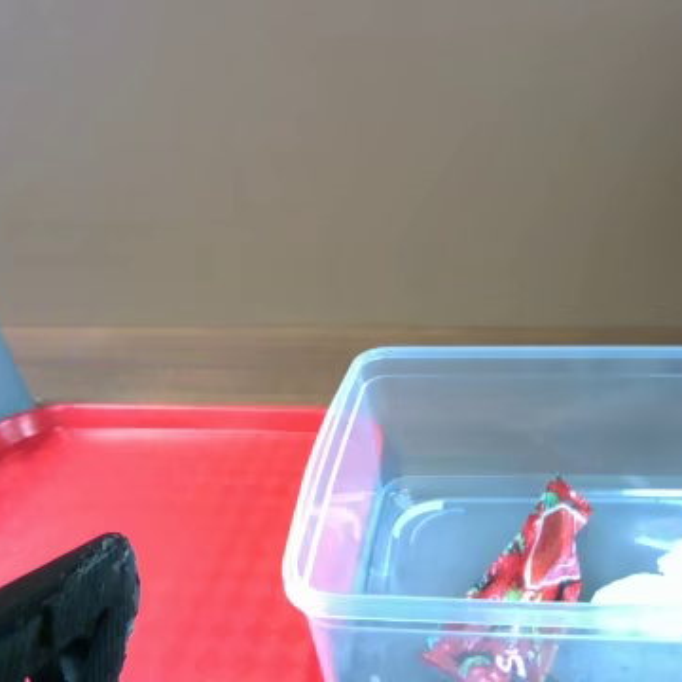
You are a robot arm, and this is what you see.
Is the small red wrapper beyond where the jaws end up after a 39 centimetres advance along their pointing direction? Answer yes or no. No.
is the gripper right of the red tray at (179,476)
Answer yes or no. Yes.
How far do the fingertips need to slide left or right to match up with the small red wrapper in centimetres? 4.9 to the right
Find how much the small red wrapper is above or below the end effector axis, per the wrist camera. I need it in centimetres. 16.2 down
Tool tip moves 50 centimetres along its heading. Still short of the red tray afterwards? Answer yes or no. No.
